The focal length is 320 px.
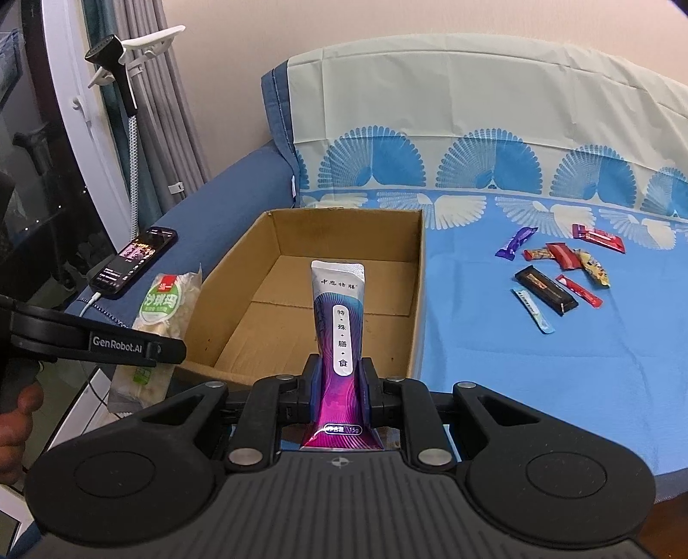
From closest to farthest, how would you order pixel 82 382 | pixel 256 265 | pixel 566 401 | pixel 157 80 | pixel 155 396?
pixel 155 396, pixel 566 401, pixel 256 265, pixel 157 80, pixel 82 382

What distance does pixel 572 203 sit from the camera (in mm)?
647

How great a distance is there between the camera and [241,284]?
50.5cm

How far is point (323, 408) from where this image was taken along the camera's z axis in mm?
109

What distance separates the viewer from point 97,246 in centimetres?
104.9

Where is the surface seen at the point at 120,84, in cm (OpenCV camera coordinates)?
(-59.9, -54.9, 58.6)

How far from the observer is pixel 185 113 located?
0.956m

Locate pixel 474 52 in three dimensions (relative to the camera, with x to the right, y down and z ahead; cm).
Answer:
(31.3, -55.2, 55.9)

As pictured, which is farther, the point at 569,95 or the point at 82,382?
the point at 82,382

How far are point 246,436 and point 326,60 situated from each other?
33.41 inches

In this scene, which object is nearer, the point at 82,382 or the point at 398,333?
the point at 398,333

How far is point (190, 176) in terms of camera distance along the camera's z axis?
3.383 feet

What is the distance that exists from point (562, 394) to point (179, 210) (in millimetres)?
722

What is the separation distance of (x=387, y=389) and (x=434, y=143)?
73.9 centimetres

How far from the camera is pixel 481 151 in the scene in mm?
673

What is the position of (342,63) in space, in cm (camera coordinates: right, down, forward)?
(0.2, -55.2, 65.7)

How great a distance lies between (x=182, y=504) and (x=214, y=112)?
4.006ft

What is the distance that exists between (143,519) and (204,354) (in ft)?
1.351

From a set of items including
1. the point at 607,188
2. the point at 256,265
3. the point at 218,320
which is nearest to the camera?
the point at 218,320

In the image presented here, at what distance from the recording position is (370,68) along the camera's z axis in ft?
2.121

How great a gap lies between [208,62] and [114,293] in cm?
92.7

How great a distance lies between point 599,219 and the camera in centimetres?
60.1

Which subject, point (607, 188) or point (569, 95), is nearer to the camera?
point (569, 95)
